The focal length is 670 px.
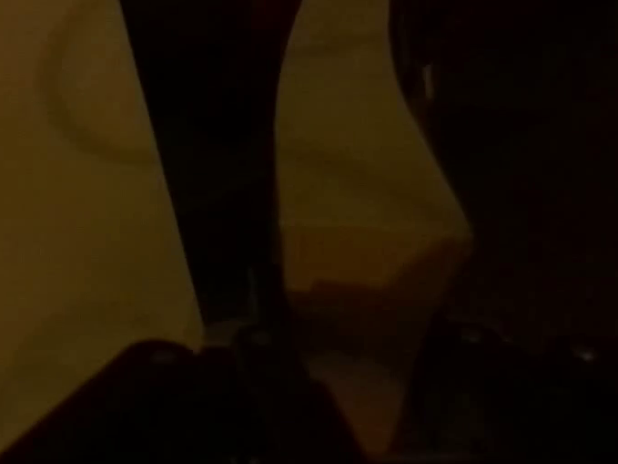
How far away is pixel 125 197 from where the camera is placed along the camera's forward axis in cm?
31.6

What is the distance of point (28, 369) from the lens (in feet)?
0.982

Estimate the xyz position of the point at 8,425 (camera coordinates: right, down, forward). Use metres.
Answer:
(-0.141, 0.091, 0.299)

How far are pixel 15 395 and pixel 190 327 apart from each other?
10.0 centimetres

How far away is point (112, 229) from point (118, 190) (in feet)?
0.064

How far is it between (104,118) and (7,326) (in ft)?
0.346

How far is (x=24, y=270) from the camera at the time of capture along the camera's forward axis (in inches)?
11.32

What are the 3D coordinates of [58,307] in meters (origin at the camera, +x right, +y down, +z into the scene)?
(-0.119, 0.036, 0.304)

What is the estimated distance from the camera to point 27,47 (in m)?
0.268

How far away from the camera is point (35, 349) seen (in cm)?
30.0

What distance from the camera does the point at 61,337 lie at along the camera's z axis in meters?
0.308

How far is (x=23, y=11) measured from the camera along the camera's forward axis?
264 millimetres

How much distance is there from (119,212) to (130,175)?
0.019 m

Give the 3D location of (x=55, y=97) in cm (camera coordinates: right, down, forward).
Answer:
(-11.1, -5.9, 28.1)

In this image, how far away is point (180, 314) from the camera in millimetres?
357

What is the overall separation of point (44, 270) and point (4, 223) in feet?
0.099

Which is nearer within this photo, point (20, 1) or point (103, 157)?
point (20, 1)

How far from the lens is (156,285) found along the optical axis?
13.44 inches

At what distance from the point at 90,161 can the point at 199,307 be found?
108 mm
